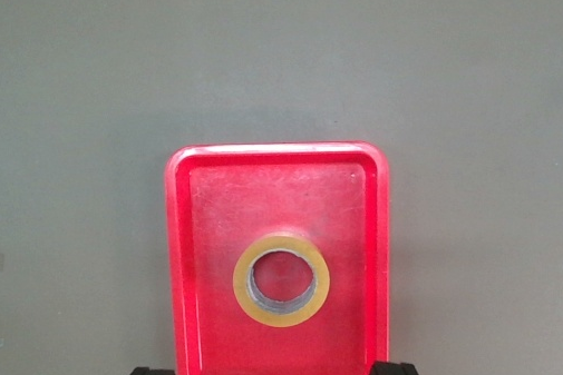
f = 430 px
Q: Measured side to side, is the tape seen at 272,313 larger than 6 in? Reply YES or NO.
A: NO
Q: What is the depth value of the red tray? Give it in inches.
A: Roughly 21.5 in from the viewpoint.
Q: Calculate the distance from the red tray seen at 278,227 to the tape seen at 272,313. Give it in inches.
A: The distance is about 4.3 in.
